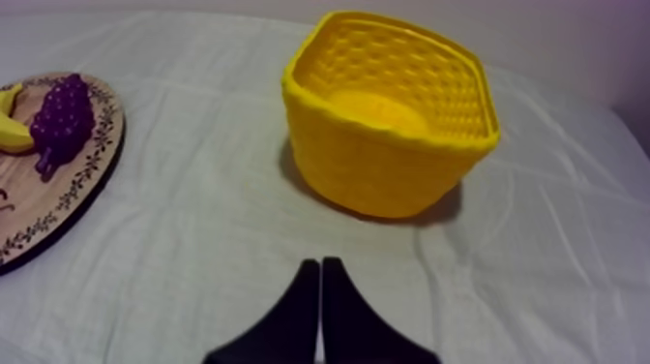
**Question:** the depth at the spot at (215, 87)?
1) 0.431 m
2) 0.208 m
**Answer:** 1

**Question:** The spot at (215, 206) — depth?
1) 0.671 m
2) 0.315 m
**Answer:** 2

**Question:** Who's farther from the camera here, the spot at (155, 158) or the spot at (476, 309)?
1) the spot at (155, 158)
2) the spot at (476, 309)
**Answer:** 1

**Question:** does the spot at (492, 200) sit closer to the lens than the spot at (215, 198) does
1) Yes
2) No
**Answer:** 2

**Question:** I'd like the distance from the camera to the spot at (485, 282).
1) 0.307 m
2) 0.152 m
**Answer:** 1

